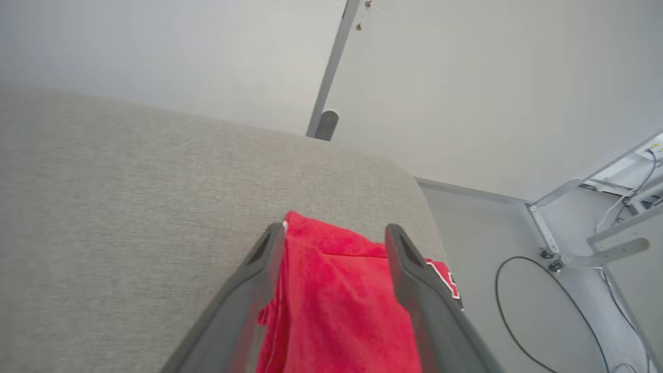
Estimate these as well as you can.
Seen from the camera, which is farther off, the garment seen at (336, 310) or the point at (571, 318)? The point at (571, 318), by depth.
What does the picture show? A gripper's two dark fingers are positioned around a red cloth on a grey surface.
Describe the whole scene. A red piece of cloth lies on a grey, fabric-like surface with a rounded corner, between two dark gripper fingers. Behind it are pale panels with a metal strip. On the right, black cables and metal framing are visible near the floor.
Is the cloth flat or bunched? Bunched
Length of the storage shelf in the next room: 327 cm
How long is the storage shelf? 327 cm
